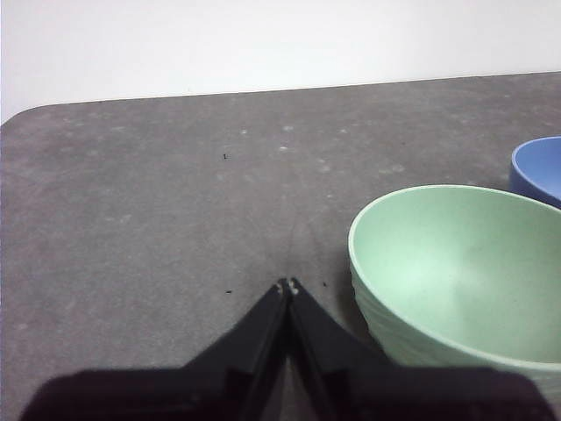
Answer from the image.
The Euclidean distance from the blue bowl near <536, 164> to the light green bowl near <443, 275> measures 153 mm.
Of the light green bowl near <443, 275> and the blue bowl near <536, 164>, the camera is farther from the blue bowl.
